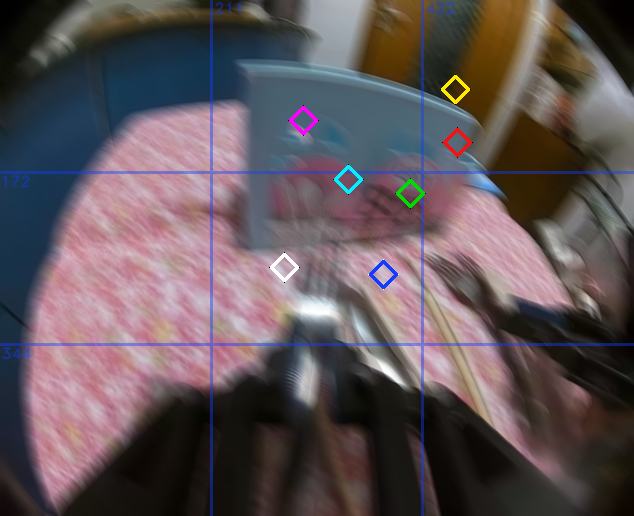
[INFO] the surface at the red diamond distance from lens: 0.12 metres
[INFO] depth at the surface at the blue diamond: 0.16 metres
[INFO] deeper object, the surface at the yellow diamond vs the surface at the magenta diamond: the surface at the yellow diamond
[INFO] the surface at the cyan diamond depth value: 0.13 metres
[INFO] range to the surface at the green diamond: 0.15 metres
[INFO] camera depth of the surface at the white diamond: 0.15 metres
